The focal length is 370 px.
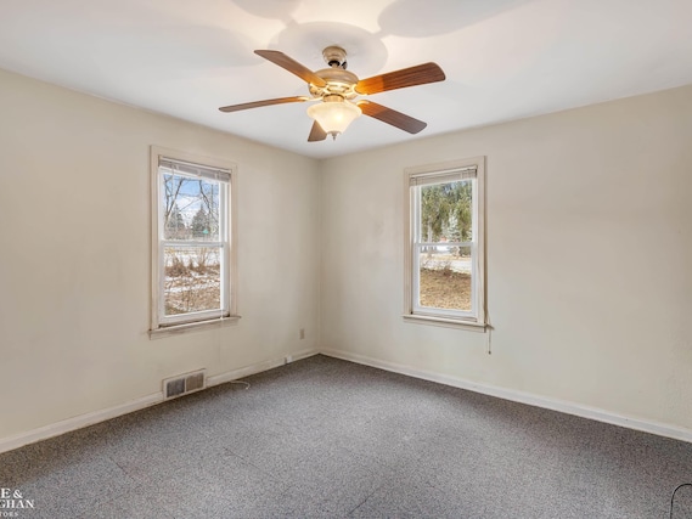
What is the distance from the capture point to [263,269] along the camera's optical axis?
4.10 metres

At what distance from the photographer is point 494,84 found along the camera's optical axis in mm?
2587

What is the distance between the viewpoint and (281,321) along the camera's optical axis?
169 inches

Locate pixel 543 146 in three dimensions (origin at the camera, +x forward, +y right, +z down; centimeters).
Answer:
(315, 166, -96)

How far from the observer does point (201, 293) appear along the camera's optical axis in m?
3.59

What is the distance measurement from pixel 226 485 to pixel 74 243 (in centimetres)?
201

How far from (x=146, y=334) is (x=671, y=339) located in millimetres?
4030

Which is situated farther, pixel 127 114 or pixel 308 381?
pixel 308 381

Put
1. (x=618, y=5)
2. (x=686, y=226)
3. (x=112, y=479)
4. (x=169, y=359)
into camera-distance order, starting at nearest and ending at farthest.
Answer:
(x=618, y=5), (x=112, y=479), (x=686, y=226), (x=169, y=359)

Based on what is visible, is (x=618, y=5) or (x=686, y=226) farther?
(x=686, y=226)

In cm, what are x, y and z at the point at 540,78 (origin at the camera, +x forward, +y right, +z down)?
(249, 130, -121)

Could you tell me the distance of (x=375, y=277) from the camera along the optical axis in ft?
14.0

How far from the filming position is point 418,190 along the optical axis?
13.0ft

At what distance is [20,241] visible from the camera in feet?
8.14

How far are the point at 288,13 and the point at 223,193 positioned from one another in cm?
221

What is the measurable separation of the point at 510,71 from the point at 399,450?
8.45ft

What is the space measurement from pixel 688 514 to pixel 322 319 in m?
3.56

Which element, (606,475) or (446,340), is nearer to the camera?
(606,475)

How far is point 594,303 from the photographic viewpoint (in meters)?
2.94

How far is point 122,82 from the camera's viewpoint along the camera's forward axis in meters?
2.57

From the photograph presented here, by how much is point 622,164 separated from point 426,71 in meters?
2.03

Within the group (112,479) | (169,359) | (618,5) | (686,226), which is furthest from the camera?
(169,359)

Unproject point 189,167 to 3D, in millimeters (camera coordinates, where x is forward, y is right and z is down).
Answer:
(3411, -1433, -843)
